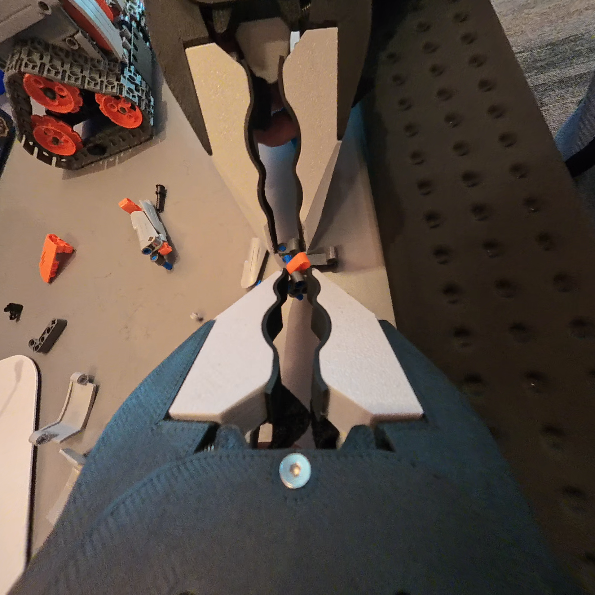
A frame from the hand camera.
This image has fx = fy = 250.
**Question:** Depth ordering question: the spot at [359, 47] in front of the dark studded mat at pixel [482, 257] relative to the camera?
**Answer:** yes

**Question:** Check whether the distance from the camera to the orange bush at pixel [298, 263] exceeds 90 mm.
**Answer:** yes

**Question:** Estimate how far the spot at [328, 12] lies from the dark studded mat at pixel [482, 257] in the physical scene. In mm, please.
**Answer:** 129 mm

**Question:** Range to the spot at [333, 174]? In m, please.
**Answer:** 0.187 m

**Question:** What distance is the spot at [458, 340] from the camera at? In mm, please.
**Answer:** 121 mm

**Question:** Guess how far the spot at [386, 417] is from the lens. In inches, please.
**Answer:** 2.5 in

